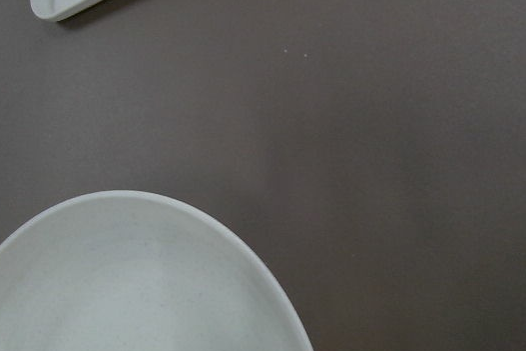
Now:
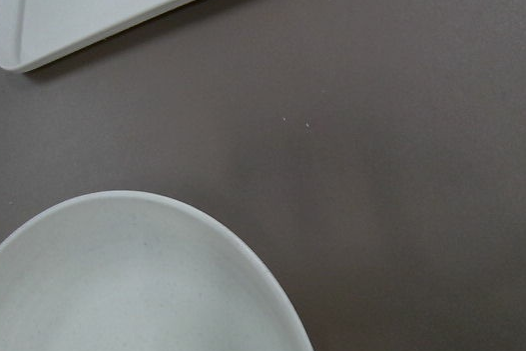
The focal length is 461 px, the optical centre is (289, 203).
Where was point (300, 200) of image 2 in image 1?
[296, 121]
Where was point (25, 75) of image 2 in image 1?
[58, 23]
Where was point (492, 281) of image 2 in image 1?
[454, 180]
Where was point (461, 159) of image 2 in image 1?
[434, 78]
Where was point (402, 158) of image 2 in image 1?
[384, 80]
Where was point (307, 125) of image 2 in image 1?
[304, 55]
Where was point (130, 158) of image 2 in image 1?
[151, 92]
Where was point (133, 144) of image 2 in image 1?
[154, 80]
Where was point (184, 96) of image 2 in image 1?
[198, 35]
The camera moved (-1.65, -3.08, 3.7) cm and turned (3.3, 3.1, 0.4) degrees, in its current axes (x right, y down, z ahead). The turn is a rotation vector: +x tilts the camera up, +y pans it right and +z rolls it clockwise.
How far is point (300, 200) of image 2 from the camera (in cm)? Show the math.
Same point in image 1: (296, 121)
Lens distortion: small
Corrected for the turn = (296, 121) rotated by (-3.3, -3.1, -0.4) degrees = (271, 148)
Parallax in y = 148 − 200 = -52 px
Pixels from centre = 148 − 203 = -55 px
Depth = (focal length × move down − pixels from centre × move ahead) ÷ parallax = (461 × (-3.08) − (-55) × 3.7) ÷ (-52) = (-1419.88 − (-203.5)) ÷ (-52) = -1216.38 ÷ (-52) = 23.4 cm
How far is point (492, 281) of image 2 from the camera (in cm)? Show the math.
Same point in image 1: (454, 180)
Lens distortion: small
Corrected for the turn = (454, 180) rotated by (-3.3, -3.1, -0.4) degrees = (426, 206)
Parallax in y = 206 − 281 = -75 px
Pixels from centre = 206 − 203 = 3 px
Depth = (focal length × move down − pixels from centre × move ahead) ÷ parallax = (461 × (-3.08) − 3 × 3.7) ÷ (-75) = (-1419.88 − 11.1) ÷ (-75) = -1430.98 ÷ (-75) = 19.1 cm
